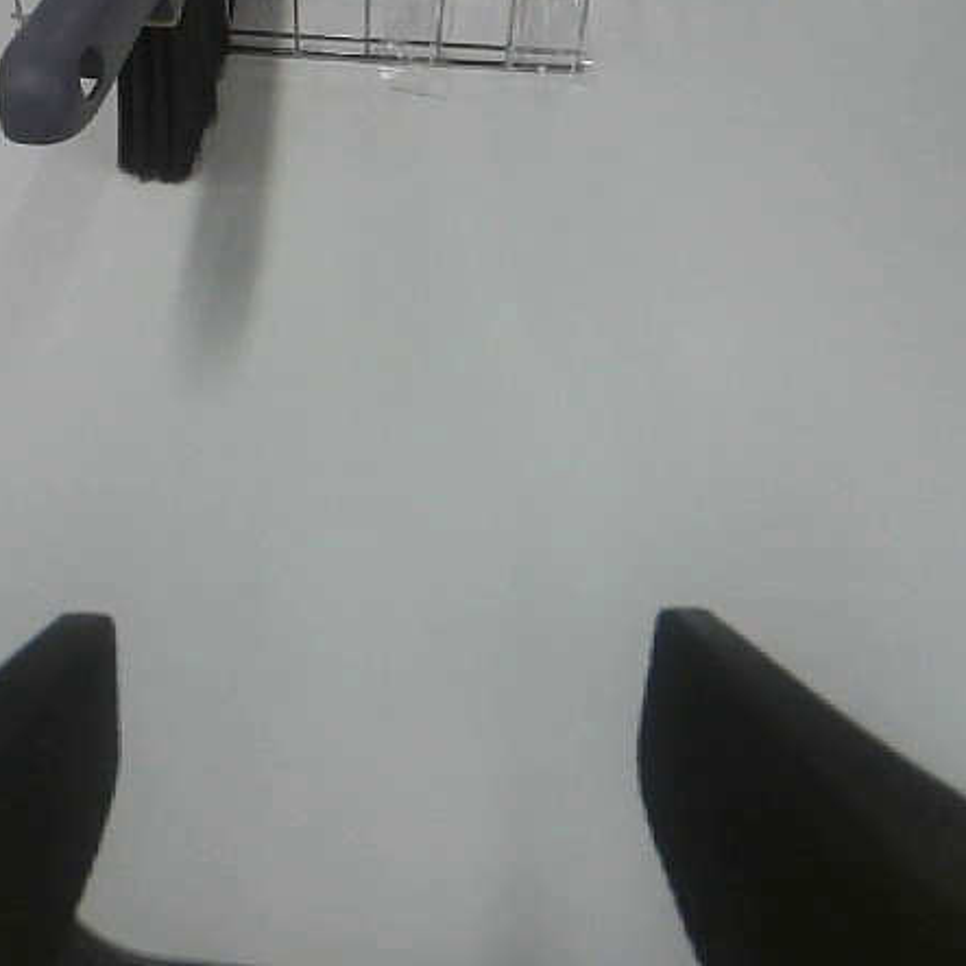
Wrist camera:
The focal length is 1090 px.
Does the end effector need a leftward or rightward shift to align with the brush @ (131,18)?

Left

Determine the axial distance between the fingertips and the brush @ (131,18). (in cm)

Roughly 30.7 cm

